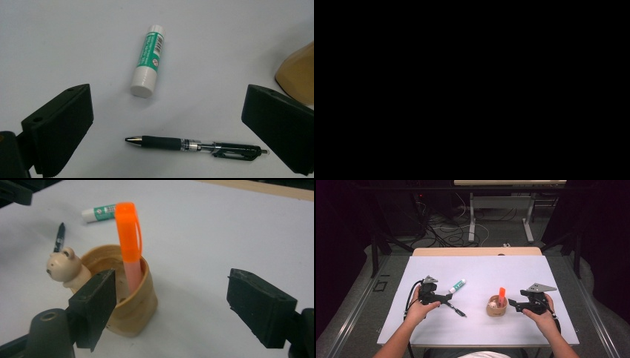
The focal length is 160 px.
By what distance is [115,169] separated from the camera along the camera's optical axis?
146 mm

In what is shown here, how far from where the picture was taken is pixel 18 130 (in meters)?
0.15

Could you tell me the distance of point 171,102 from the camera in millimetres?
187

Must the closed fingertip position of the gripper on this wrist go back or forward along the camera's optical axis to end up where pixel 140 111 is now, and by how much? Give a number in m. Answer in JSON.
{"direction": "forward", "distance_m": 0.065}

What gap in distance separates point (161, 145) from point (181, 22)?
19.4 cm

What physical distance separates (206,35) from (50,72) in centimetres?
22.0

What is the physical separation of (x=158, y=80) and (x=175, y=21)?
0.12 m

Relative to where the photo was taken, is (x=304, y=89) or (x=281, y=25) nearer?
(x=304, y=89)

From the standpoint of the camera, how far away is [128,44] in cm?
21.9

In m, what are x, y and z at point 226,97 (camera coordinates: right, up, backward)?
(0.087, -0.010, -0.202)

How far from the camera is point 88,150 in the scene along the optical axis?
0.15 metres

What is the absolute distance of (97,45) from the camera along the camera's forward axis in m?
0.21

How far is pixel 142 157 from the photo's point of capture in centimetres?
15.5

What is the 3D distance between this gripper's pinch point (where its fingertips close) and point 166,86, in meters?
0.09

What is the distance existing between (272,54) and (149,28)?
0.653ft

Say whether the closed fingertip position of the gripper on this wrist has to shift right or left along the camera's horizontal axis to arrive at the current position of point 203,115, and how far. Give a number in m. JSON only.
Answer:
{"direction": "right", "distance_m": 0.043}

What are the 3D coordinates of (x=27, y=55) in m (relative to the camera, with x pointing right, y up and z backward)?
(-0.152, 0.040, -0.188)

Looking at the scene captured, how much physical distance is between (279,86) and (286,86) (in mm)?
11

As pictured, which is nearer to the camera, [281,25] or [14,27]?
[14,27]

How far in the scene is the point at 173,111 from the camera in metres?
0.18

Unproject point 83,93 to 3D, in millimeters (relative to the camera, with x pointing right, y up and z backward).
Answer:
(-40, -2, -87)

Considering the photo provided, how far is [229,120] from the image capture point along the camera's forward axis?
18.7cm

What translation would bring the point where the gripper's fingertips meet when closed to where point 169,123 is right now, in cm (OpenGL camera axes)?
(0.3, -3.6, -6.3)

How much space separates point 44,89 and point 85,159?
0.291ft

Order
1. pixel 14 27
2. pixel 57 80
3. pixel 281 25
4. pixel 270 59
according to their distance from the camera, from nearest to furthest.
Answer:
pixel 57 80 → pixel 14 27 → pixel 270 59 → pixel 281 25

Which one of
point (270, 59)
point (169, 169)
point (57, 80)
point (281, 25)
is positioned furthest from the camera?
point (281, 25)

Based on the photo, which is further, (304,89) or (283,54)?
(283,54)
